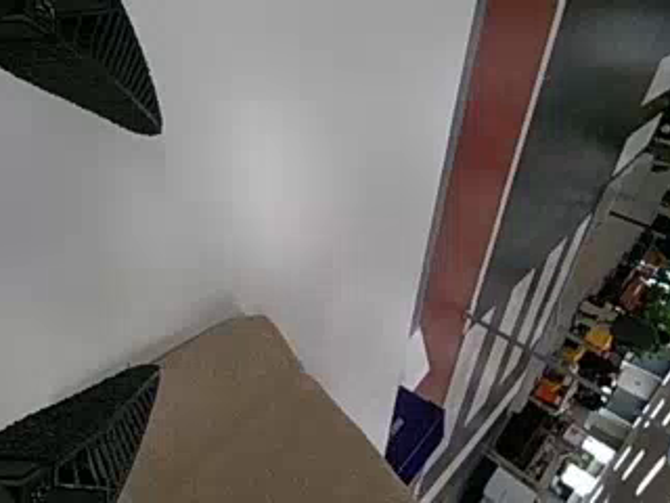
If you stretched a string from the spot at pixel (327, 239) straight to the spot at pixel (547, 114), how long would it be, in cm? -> ~328.7cm
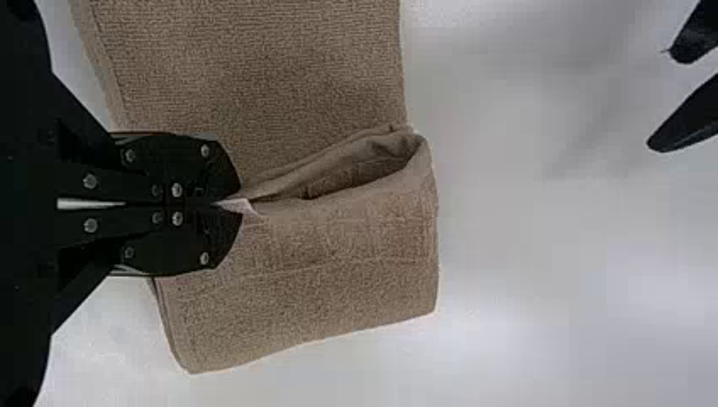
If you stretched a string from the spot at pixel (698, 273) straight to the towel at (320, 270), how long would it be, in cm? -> ~43.6cm
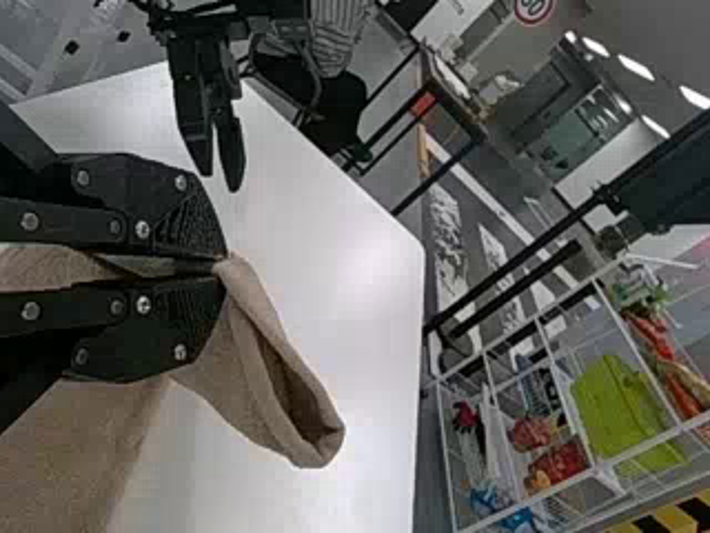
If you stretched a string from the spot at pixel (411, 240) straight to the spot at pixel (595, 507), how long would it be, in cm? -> ~144.2cm
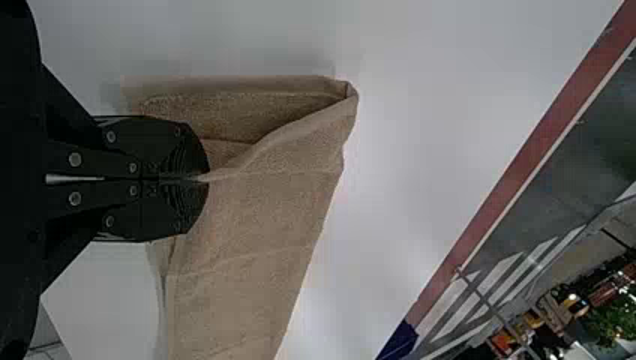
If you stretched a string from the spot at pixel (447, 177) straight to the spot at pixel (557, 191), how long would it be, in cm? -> ~390.4cm
